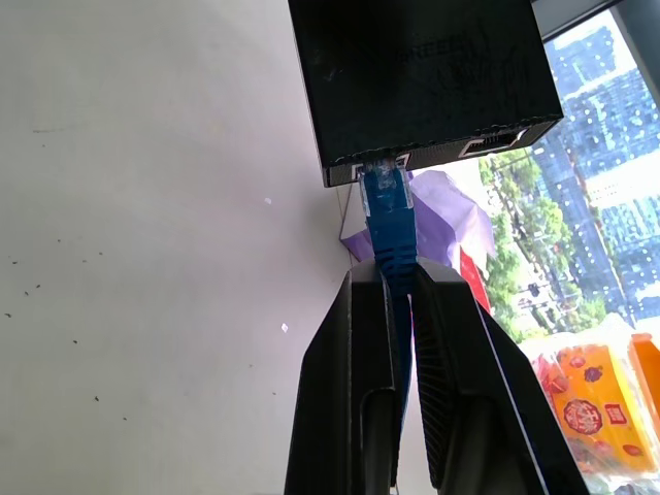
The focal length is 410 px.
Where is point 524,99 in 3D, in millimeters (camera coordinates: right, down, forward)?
(43, -31, 86)

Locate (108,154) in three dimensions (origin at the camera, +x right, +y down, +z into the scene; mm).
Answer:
(-107, -46, 201)

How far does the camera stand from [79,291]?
0.164 metres

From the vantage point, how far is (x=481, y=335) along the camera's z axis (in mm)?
66

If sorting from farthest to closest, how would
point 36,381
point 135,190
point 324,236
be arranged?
point 324,236 → point 135,190 → point 36,381

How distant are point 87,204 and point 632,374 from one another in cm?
45.8

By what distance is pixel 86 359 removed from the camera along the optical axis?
158 mm

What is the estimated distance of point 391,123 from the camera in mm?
88

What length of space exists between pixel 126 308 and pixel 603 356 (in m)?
0.418

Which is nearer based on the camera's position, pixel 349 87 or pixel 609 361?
pixel 349 87

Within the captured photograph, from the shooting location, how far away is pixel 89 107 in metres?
0.201

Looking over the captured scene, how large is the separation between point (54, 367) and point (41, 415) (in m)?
0.017

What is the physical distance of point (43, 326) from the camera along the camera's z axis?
0.494ft

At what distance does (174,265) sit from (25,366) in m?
0.076

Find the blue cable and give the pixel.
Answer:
(389, 221)

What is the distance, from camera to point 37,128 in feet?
0.581

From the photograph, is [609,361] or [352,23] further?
[609,361]

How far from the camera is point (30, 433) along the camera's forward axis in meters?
0.141
